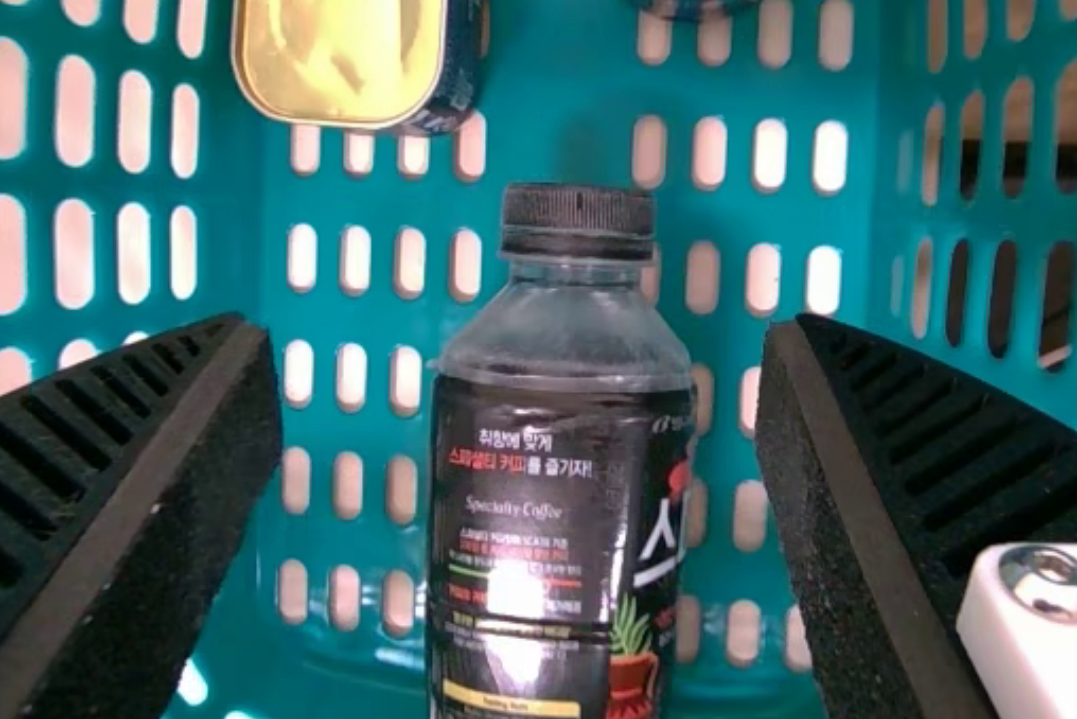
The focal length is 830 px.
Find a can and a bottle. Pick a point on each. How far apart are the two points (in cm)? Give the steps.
Can: at (359, 26), depth ≈ 20.8 cm
Bottle: at (562, 391), depth ≈ 18.8 cm
Gap across the image ≈ 10.2 cm
Depth gap = 20.8 - 18.8 = 2.0 cm
Distance = √(gap across the image² + depth gap²) = √(10.2² + 2.0²) = 10.4 cm
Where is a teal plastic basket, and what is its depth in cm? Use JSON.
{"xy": [96, 196], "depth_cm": 20.1}
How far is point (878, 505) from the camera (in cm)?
8.2
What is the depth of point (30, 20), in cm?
18.1
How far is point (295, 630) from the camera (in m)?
0.27
